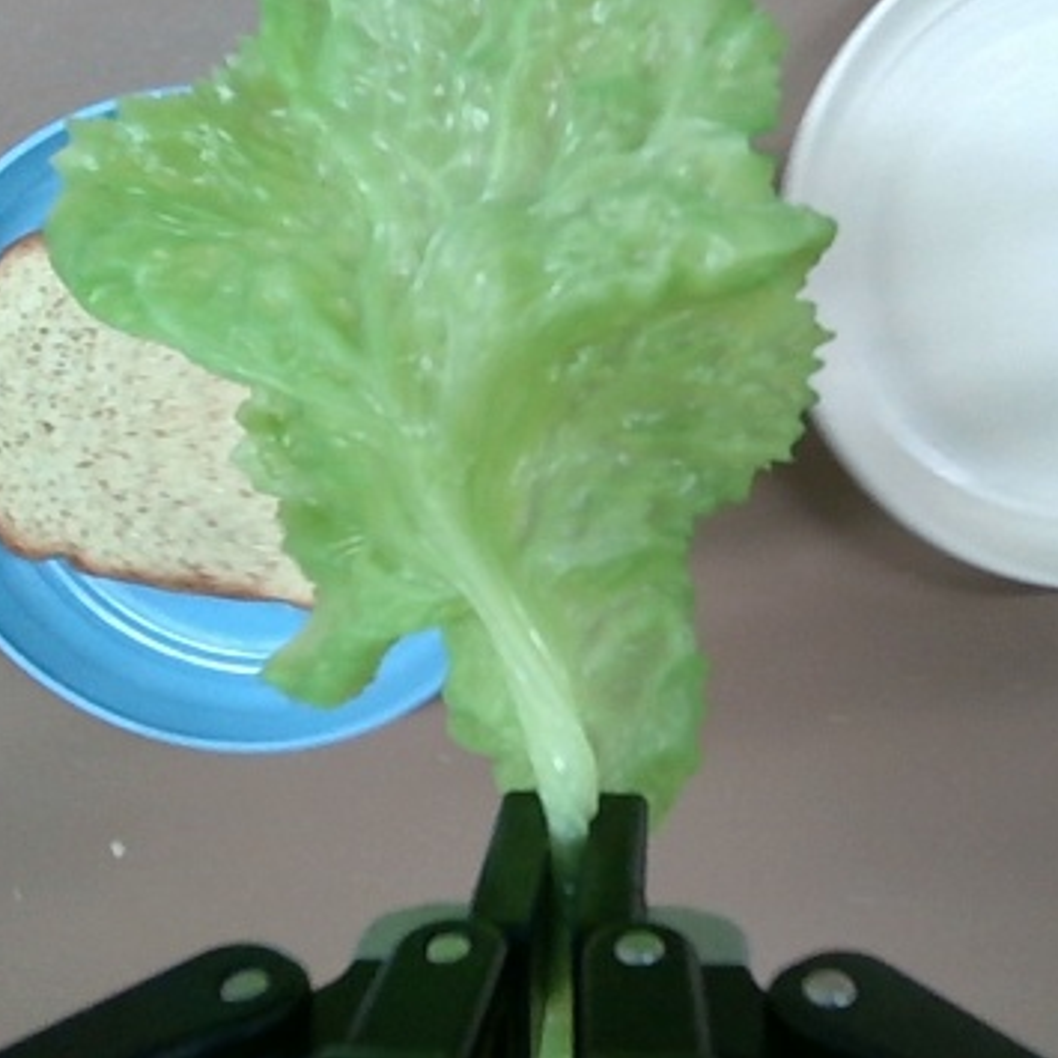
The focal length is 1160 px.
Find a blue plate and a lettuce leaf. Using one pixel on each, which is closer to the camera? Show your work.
Blue plate: at (165, 666), depth ~ 37.4 cm
Lettuce leaf: at (463, 216), depth ~ 15.6 cm
Depths: 15.6 < 37.4
Closer to the camera: lettuce leaf
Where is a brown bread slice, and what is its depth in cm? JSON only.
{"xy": [99, 439], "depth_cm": 34.8}
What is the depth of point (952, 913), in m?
0.39
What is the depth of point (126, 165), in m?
0.16
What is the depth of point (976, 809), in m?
0.38
